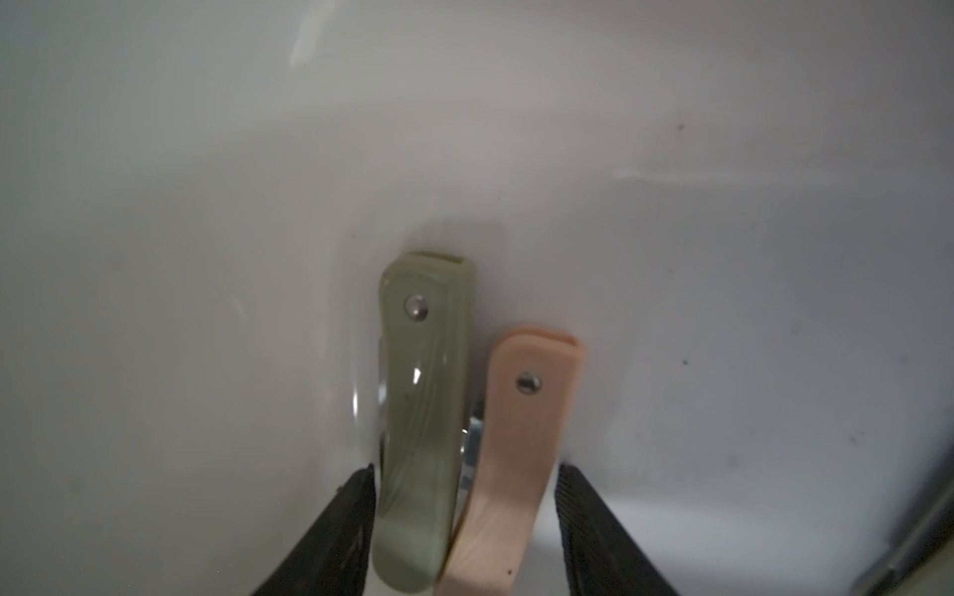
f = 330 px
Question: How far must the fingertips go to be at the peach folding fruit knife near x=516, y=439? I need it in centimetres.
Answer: 2.3 cm

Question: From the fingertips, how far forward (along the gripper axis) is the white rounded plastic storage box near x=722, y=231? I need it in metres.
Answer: 0.010 m

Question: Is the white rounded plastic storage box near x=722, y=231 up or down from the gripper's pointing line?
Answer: Up

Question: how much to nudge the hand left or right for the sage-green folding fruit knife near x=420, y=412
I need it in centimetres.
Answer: Left 1.2 cm

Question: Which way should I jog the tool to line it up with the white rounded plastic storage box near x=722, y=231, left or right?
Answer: Right

